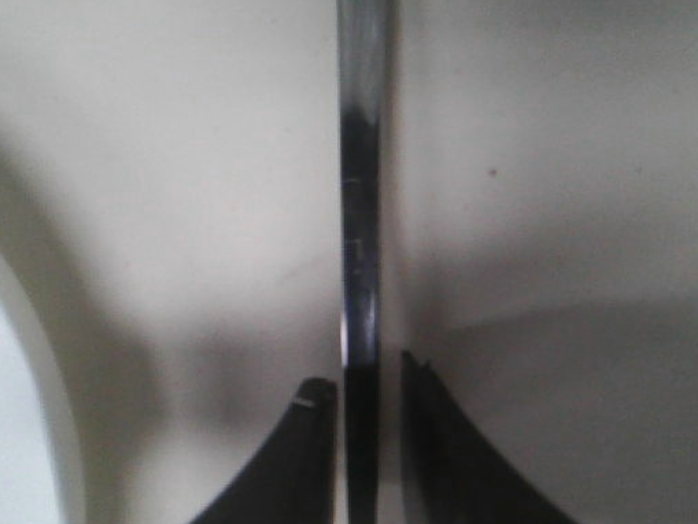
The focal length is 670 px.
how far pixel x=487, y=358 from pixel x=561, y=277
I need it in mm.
Just about 20 mm.
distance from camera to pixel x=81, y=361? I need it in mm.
About 138 mm.
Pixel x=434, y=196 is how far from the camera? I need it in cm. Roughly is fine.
The depth is 12 cm.
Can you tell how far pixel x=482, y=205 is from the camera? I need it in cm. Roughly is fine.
I'd say 12 cm.
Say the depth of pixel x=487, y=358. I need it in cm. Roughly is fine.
Pixel x=487, y=358 sits about 13 cm away.
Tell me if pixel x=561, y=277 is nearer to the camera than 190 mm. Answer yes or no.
yes
